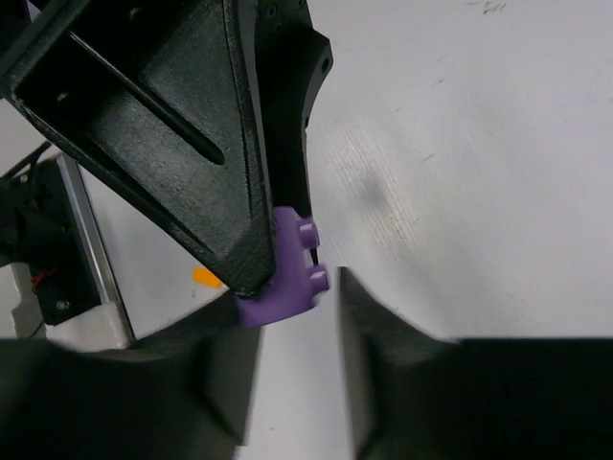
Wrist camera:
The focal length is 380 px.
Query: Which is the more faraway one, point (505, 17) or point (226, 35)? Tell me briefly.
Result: For point (505, 17) versus point (226, 35), the deeper object is point (505, 17).
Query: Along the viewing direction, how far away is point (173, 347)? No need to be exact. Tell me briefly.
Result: Along the camera's viewing axis, point (173, 347) is 7 centimetres out.
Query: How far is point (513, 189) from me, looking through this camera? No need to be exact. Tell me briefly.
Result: The distance from the camera to point (513, 189) is 38 centimetres.
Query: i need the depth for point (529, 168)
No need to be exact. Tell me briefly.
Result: The z-distance from the camera to point (529, 168) is 38 centimetres.
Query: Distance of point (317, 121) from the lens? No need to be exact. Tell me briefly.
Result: The camera is separated from point (317, 121) by 43 centimetres.
